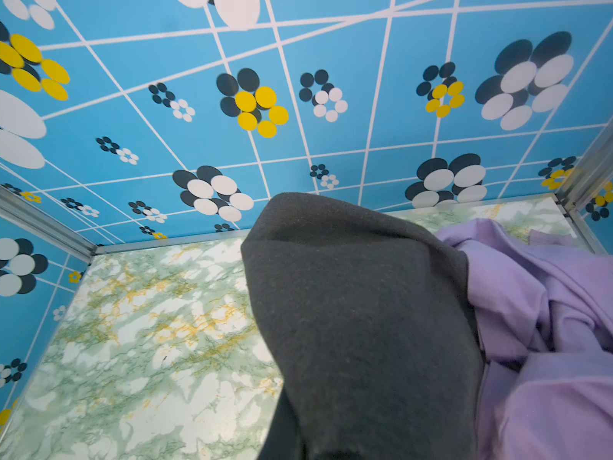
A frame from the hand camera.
**Which has the larger distance to the camera, the surface at (52, 140) or the surface at (100, 17)? Return JSON.**
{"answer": "surface at (52, 140)"}

**What is the distance between the camera and the surface at (75, 92)? Answer in millimeters. Return JSON.**
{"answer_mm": 382}

**More than 700 mm between the camera and the surface at (438, 49)? Return JSON.**
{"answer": false}

**The surface at (105, 238) — depth? Answer in millimeters. Return JSON.**
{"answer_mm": 680}

